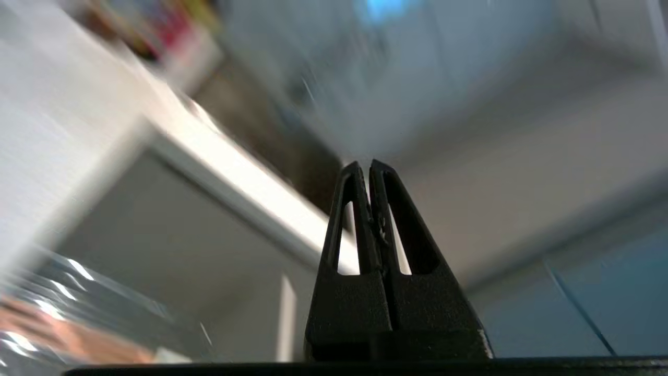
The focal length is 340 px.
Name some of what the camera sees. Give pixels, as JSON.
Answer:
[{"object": "rack", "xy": [78, 313]}]

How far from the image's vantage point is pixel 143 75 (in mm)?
569
